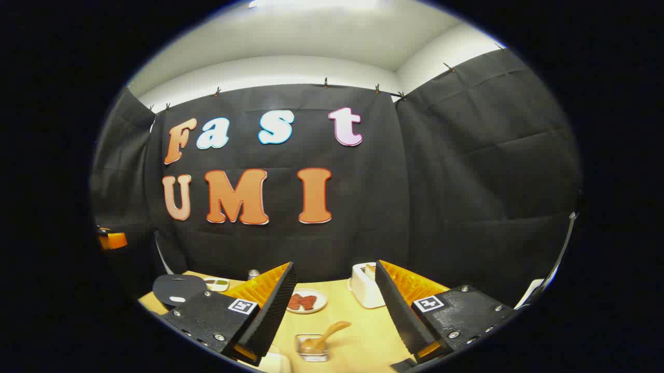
**Question:** Find the real distance, not the image one, between the spot at pixel (324, 151) and the spot at pixel (349, 304).
**Answer:** about 0.841 meters

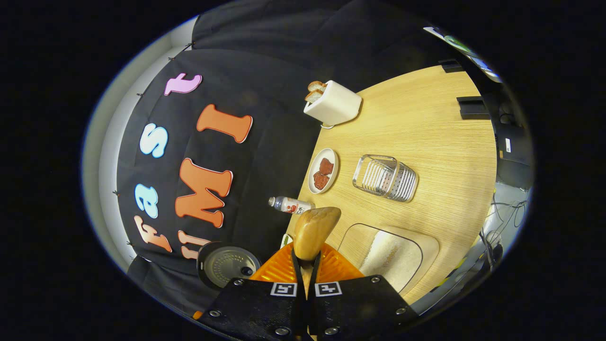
**Question:** Find the real distance, not the image one, between the white toaster located at (333, 103) and the small bottle located at (289, 205).
**Answer:** about 0.449 meters

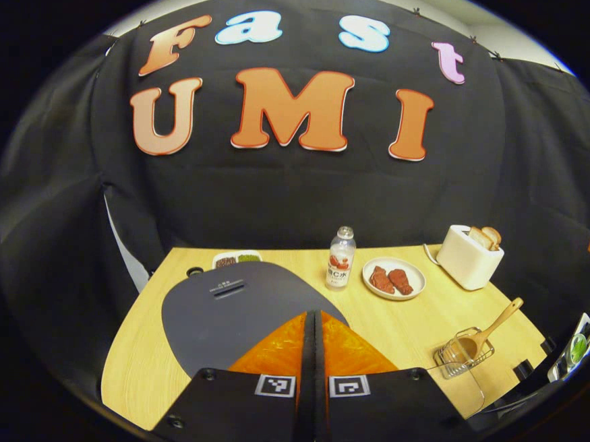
**Question:** Find the real distance, not the image one, between the spot at pixel (171, 102) and the white toaster located at (469, 256).
**Answer:** about 1.087 meters

